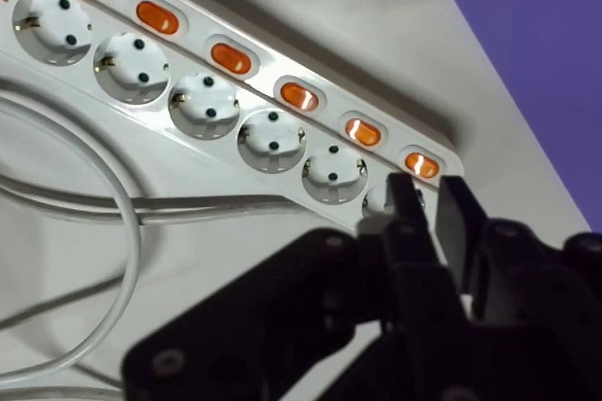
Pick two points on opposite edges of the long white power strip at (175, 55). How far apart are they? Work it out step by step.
Physical size ≈ 7.3 cm
Endpoints: (138, 123), (202, 7)
Apparent size = √((202 − 138)² + (123 − 7)²) = 132 px
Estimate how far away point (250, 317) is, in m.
0.094
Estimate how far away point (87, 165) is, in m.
0.331
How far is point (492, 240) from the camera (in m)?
0.124
